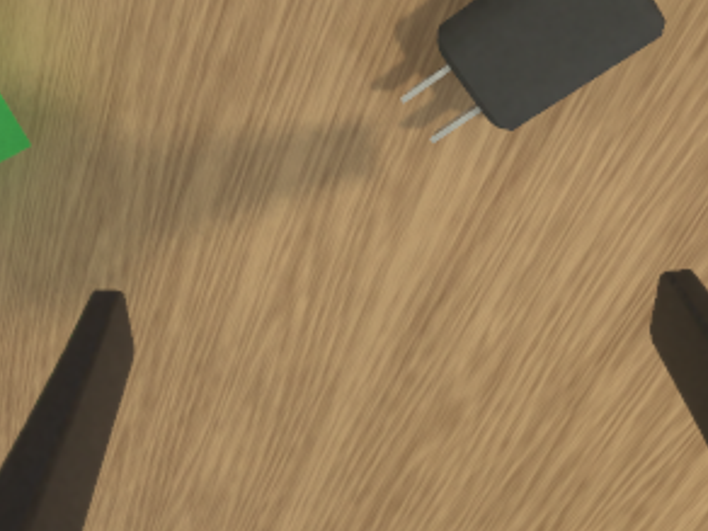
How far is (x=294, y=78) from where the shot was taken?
0.753 feet

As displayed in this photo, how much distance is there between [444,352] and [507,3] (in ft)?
0.362

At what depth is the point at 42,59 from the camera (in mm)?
251

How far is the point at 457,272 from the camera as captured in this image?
24.3 cm

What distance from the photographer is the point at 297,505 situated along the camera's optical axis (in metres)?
0.305

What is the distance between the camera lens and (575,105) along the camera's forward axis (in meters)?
0.211

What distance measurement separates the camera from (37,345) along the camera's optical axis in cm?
30.7

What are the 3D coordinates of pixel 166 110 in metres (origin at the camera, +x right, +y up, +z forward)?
(-0.056, 0.046, 0.246)

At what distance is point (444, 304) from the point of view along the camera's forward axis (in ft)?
0.816

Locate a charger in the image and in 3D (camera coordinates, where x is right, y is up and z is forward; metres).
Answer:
[546, 30], at (0.043, 0.053, 0.187)

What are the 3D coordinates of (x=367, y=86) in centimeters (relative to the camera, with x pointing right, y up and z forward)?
(0.4, 4.8, 22.4)

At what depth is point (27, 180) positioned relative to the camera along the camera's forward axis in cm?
27.4
